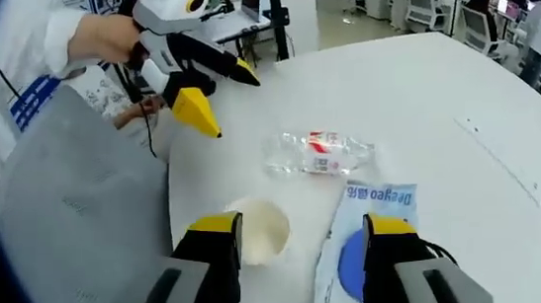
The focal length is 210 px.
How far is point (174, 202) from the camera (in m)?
0.284
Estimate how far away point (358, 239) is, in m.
0.217
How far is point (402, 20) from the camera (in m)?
2.850
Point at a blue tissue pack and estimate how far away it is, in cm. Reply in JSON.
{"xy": [333, 277], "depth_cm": 18.6}
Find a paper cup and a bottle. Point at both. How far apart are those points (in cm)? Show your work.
Paper cup: pixel (265, 221), depth ≈ 19.3 cm
Bottle: pixel (312, 152), depth ≈ 27.9 cm
Gap in the image plane ≈ 7.9 cm
Depth gap = 27.9 - 19.3 = 8.6 cm
Distance = sqrt(gap in the image plane^2 + depth gap^2) = sqrt(7.9^2 + 8.6^2) = 11.7 cm
